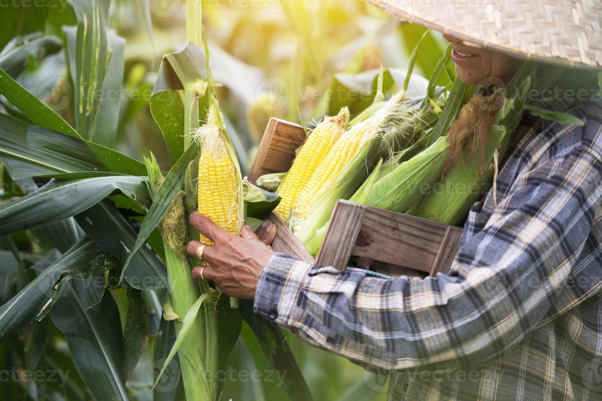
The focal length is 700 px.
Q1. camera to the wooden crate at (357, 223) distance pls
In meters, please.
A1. The camera is 0.766 m from the wooden crate at (357, 223).

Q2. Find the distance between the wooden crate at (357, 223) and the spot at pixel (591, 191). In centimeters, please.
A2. About 24.4 cm.

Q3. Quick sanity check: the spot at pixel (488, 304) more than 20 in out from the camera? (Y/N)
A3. Y.

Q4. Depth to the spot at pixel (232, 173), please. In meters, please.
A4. Maybe 0.818 m.

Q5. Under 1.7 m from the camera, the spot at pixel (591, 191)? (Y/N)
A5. Y.

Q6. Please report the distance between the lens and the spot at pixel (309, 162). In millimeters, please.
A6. Estimated at 912 mm.

